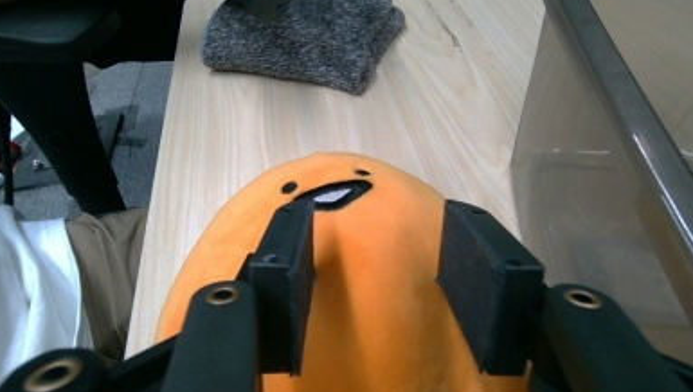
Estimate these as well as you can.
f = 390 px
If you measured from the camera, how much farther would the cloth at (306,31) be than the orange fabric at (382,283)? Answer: 224 millimeters
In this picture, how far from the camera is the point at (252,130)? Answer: 305 millimeters
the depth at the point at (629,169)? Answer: 96 millimeters
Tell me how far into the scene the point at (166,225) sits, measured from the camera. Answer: 253 millimeters
